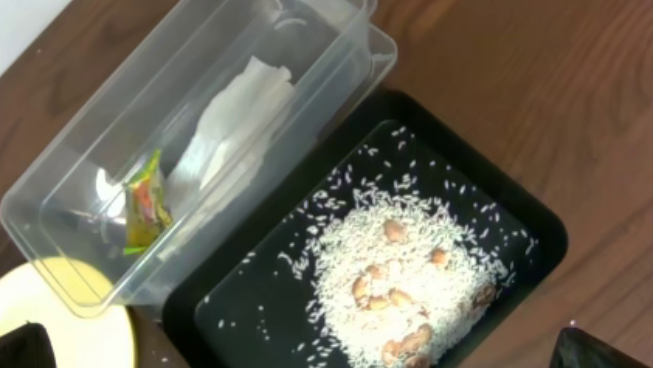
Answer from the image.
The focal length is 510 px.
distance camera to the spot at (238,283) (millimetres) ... 427
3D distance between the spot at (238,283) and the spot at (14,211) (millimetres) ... 186
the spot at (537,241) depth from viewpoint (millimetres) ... 392
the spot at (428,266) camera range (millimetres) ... 400
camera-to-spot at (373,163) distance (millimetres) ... 434
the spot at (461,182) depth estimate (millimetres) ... 415
